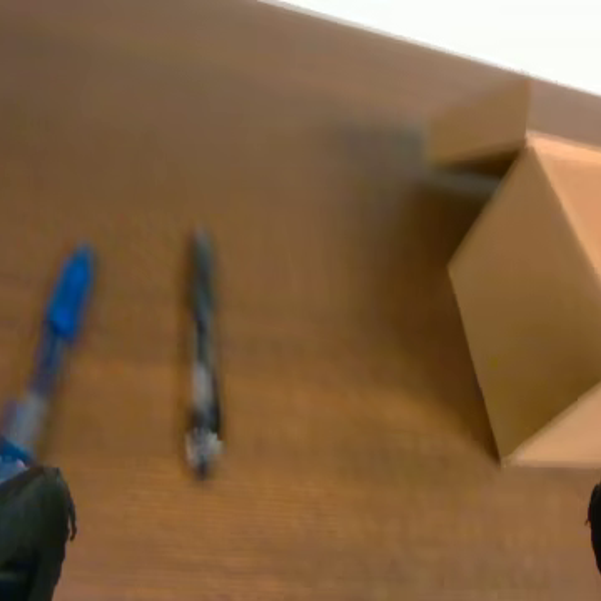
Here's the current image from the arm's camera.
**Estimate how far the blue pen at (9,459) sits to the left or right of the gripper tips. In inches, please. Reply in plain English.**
Roughly 5.0 inches to the left for the blue pen at (9,459).

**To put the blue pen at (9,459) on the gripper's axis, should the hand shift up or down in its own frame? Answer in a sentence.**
To aim directly at the blue pen at (9,459), the end effector must shift, in its own frame, down.

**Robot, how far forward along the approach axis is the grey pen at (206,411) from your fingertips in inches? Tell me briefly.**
4.9 inches more.

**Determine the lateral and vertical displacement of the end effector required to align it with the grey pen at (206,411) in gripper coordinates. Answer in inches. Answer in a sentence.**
The alignment correction needed for the grey pen at (206,411) in the gripper's own frame is 2.3 inches to the left and 3.1 inches down.

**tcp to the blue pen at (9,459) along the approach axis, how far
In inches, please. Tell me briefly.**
Approx. 3.5 inches.

